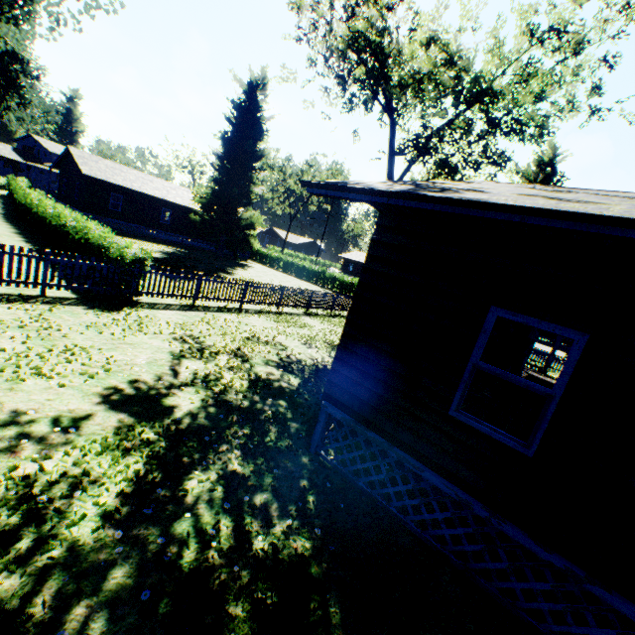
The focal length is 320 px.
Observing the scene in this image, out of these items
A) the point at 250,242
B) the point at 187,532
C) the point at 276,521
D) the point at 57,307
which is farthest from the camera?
the point at 250,242

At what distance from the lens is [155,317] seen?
10.8 m

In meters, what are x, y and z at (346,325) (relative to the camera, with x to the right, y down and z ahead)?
(0.51, 0.15, 5.56)

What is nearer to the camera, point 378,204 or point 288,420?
point 378,204

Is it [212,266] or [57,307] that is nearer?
[57,307]

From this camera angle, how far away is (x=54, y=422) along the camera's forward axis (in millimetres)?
4875

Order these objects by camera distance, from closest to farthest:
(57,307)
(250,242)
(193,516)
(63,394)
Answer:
(193,516) < (63,394) < (57,307) < (250,242)

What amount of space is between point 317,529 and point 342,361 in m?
2.50

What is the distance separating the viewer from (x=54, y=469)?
409 centimetres

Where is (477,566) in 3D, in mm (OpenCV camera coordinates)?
(2141, 3321, 4242)

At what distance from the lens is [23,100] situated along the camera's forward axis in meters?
34.7

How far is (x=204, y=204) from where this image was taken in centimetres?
3528

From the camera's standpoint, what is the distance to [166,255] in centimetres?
2580

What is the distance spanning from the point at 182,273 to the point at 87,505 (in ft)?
34.1

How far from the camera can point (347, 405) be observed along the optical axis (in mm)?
5500

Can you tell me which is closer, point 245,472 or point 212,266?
point 245,472

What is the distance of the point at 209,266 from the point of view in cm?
2692

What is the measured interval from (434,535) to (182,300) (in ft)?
41.1

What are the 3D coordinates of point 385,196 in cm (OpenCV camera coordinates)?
(81, -144, 379)

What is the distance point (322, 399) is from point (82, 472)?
11.9 feet

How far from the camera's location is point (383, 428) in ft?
16.6

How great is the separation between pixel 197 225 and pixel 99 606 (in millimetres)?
35708

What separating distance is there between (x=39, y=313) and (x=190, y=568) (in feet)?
27.6
